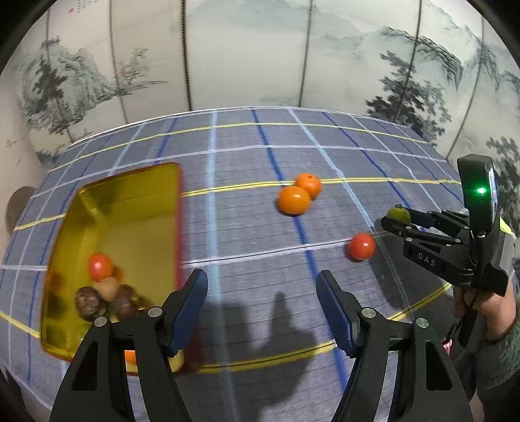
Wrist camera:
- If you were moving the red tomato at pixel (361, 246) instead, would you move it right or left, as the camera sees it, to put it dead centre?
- Left.
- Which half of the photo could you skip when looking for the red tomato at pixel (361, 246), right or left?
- Left.
